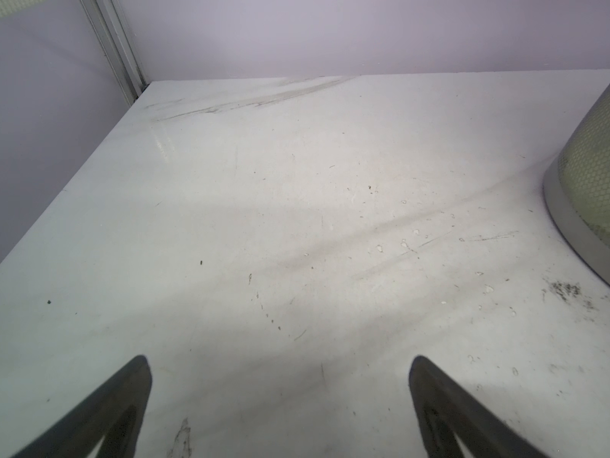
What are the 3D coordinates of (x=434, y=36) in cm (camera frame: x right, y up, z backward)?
(17.5, 24.6, -36.5)

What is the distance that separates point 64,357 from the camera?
145mm

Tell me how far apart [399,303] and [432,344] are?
0.087 feet

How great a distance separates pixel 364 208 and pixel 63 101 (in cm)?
35.4

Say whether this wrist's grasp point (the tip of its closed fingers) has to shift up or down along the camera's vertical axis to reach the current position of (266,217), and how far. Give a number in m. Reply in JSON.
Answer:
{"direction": "up", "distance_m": 0.058}

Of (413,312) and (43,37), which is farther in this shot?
(43,37)

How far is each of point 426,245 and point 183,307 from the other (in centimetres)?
17.7

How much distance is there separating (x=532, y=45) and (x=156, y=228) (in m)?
0.517

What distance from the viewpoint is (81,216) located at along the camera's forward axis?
21.2 centimetres

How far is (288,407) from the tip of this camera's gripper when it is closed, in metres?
0.056

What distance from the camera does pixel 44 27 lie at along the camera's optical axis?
254 mm

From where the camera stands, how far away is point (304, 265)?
0.187 meters

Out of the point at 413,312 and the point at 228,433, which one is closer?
the point at 228,433

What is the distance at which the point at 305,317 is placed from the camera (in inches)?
6.47

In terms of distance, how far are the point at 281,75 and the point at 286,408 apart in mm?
406

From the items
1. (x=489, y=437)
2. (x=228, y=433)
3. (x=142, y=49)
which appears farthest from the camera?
(x=142, y=49)

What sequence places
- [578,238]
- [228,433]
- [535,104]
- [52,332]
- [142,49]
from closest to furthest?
[228,433] < [52,332] < [578,238] < [535,104] < [142,49]

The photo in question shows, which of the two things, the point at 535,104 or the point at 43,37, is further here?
the point at 535,104

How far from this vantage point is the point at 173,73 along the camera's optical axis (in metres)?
0.393

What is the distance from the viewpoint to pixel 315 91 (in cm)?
34.8

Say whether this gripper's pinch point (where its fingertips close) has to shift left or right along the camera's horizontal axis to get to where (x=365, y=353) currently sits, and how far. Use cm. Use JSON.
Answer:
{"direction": "right", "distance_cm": 4.2}

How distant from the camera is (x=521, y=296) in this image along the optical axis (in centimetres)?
17.7

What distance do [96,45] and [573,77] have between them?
24.97 inches

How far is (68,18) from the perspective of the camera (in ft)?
0.938

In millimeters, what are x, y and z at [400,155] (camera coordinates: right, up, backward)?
(93, 68, -263)

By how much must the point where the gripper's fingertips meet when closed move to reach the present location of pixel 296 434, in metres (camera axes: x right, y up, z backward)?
(0.004, -0.046, -0.034)

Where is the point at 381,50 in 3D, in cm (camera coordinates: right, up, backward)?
(10.7, 23.9, -37.5)
